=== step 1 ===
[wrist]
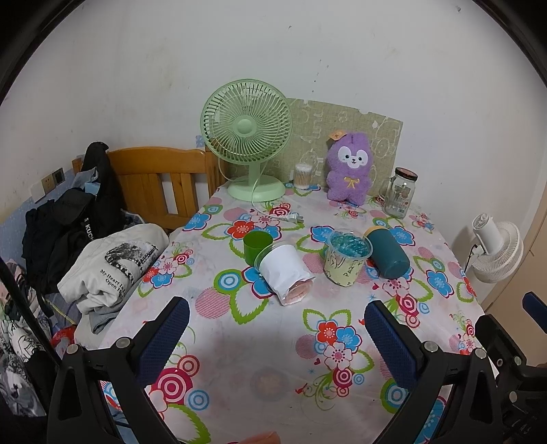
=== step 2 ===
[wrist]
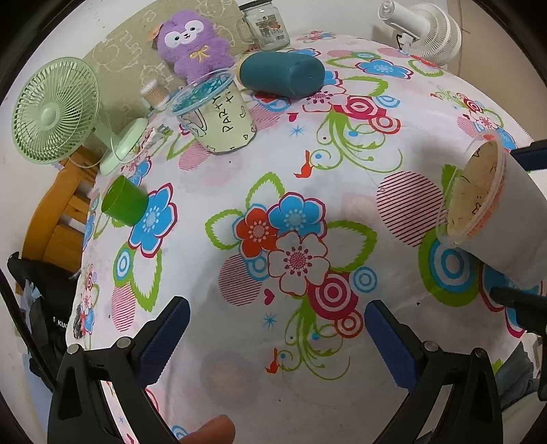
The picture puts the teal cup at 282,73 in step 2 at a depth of 175 mm.
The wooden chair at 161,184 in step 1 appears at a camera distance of 771 mm.
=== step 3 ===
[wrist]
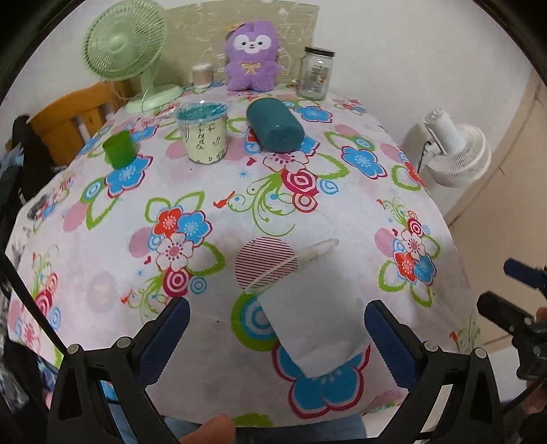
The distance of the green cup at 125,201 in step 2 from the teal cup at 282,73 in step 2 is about 227 mm.
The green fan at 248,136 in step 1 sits 435 mm from the camera.
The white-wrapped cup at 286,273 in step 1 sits 293 mm from the camera.
